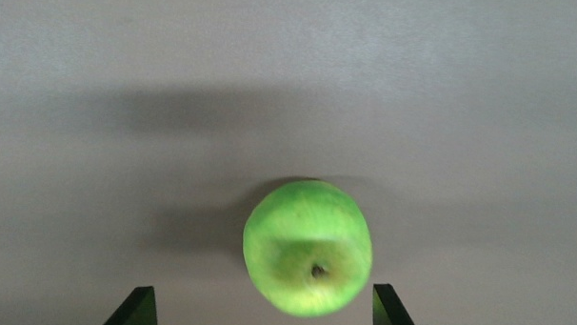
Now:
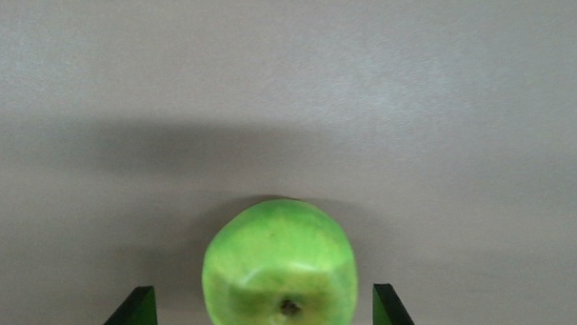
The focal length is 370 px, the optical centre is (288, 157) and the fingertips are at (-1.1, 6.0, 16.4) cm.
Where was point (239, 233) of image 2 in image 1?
[270, 216]
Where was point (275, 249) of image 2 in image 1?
[302, 226]
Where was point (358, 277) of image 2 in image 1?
[372, 242]
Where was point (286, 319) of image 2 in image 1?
[316, 280]
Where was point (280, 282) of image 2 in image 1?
[308, 252]
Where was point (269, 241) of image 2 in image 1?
[296, 220]
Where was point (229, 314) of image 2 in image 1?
[270, 280]
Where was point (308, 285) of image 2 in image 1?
[331, 252]
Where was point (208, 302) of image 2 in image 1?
[251, 272]
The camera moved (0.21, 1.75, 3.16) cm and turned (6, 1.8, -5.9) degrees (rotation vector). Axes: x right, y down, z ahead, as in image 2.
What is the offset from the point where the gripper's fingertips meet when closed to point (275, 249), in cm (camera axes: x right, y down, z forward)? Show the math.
In image 1: (302, 226)
Lens distortion: small
Corrected for the turn = (302, 226) rotated by (-6, -1.8, 5.9) degrees = (281, 267)
Disparity in y = 267 − 249 = 18 px
Pixels from centre = 267 − 157 = 110 px
Depth = (focal length × move down − pixels from centre × move ahead) / disparity = (370 × 1.75 − 110 × 3.16) / 18 = (647.5 − 347.6) / 18 = 299.9 / 18 = 16.7 cm
Right of the camera = (x − centre x) × depth / focal length = (275 − 288) × 16.7 / 370 = -0.6 cm
Down from the camera = (y − centre y) × depth / focal length = (249 − 157) × 16.7 / 370 = 4.2 cm
From the fingertips = (right, down, depth) − fingertips = (-0.6, 4.2, 16.7) − (-1.1, 6.0, 16.4) = (0.5, -1.8, 0.3) cm
Between the fingers? maybe
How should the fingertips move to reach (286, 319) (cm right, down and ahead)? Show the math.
In image 1: (316, 280)
Lens distortion: small
Corrected for the turn = (316, 280) rotated by (-6, -1.8, 5.9) degrees = (290, 326)
Disparity in y = 326 − 319 = 7 px, too small to triangulate
Estimated depth ≈ 16.1 cm
Right of the camera = (x − centre x) × depth / focal length = (286 − 288) × 16.1 / 370 = -0.1 cm
Down from the camera = (y − centre y) × depth / focal length = (319 − 157) × 16.1 / 370 = 7.0 cm
From the fingertips = (right, down, depth) − fingertips = (-0.1, 7.0, 16.1) − (-1.1, 6.0, 16.4) = (1.0, 1.0, -0.3) cm
Between the fingers? maybe
